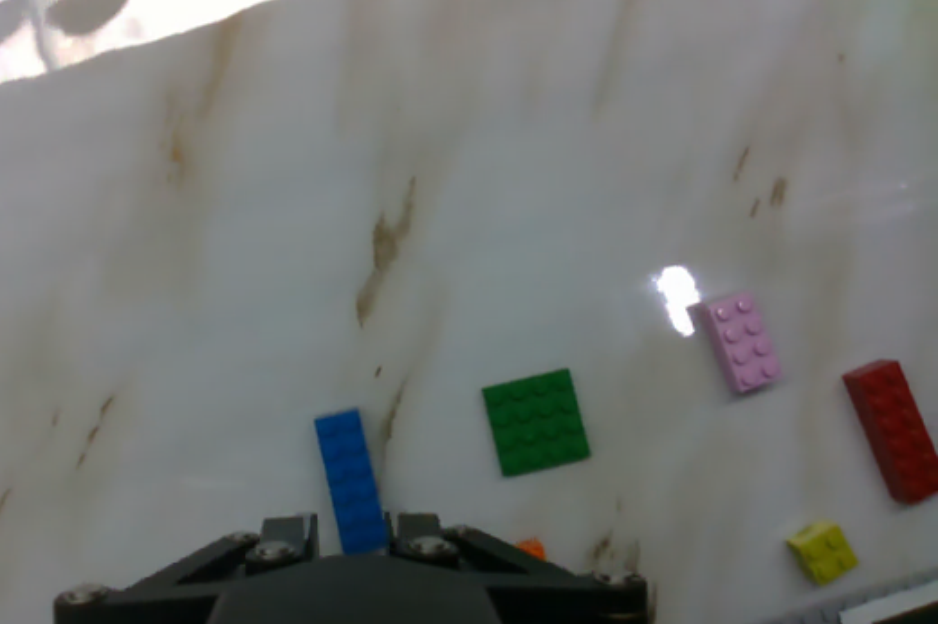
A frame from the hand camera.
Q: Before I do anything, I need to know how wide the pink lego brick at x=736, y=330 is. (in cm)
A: Around 1.9 cm, I'd say.
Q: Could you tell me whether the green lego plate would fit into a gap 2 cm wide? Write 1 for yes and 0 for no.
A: 0
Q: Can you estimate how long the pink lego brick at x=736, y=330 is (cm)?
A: I'd put the pink lego brick at x=736, y=330 at 3.3 cm.
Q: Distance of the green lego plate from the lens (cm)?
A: Depth: 29.0 cm.
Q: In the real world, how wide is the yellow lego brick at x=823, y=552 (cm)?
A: I'd put it at 1.8 cm.
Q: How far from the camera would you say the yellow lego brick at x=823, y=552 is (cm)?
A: Maybe 28.7 cm.
